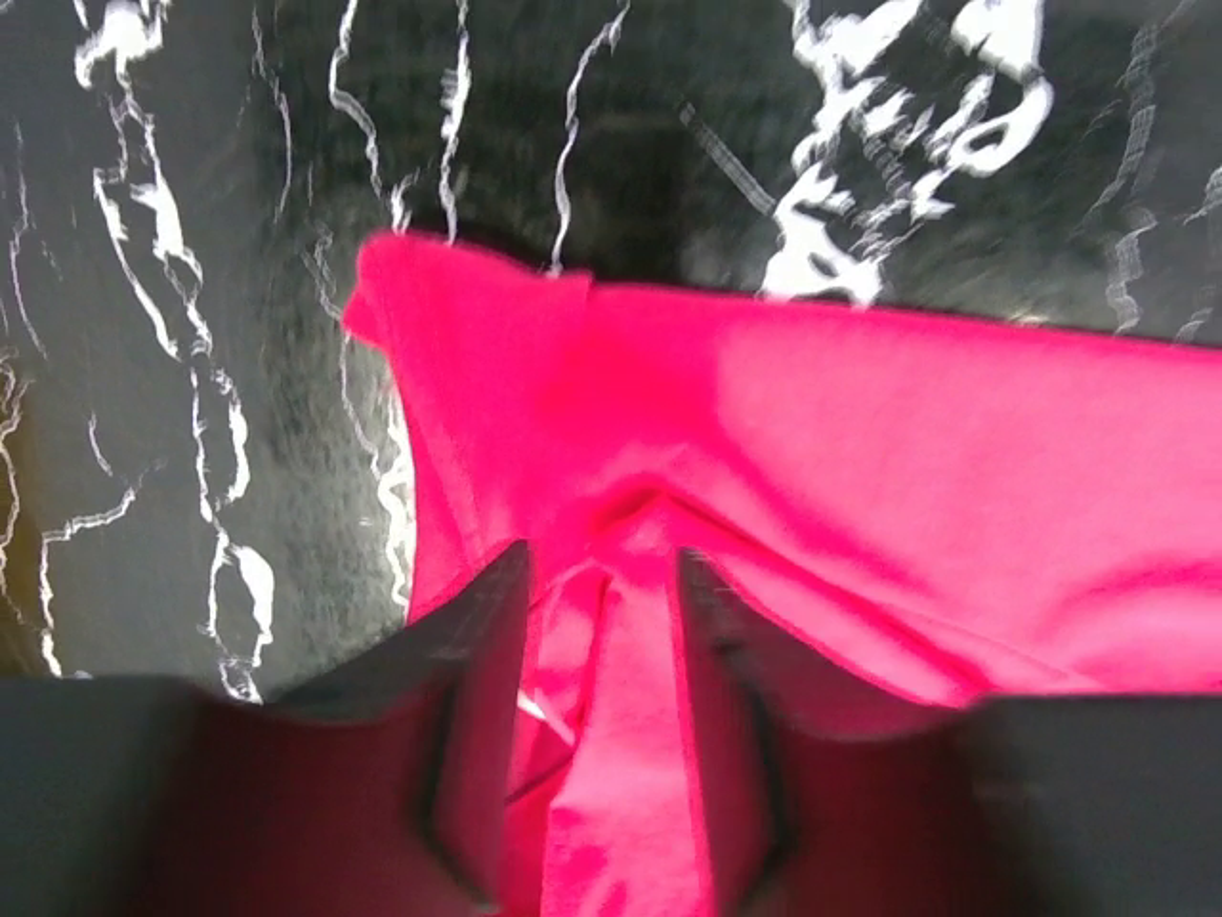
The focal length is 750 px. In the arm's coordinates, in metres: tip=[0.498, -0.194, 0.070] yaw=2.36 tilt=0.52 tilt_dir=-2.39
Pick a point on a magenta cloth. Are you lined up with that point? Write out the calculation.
Magenta cloth: at (974, 507)
Spot straight below the gripper: (602, 474)
Offset right in the picture ≈ 0.098 m
Offset up in the picture ≈ -0.007 m
Picture right, in the arm's axes = (cos(yaw), sin(yaw)) = (cos(2.36), sin(2.36)) = (-0.710, 0.704)
Picture up, in the arm's axes = (-sin(yaw), cos(yaw)) = (-0.704, -0.710)
Move = offset right × picture right + offset up × picture up = 0.098 × (-0.710, 0.704) + (-0.007) × (-0.704, -0.710) = (-0.065, 0.074) m
Goal = tip + move = (0.498, -0.194) + (-0.065, 0.074) = (0.433, -0.120) m
Length of the move = √((-0.065)² + 0.074²) = 0.098 m
Lined up (within 0.02 m)? 0.098 ≥ 0.02, so no
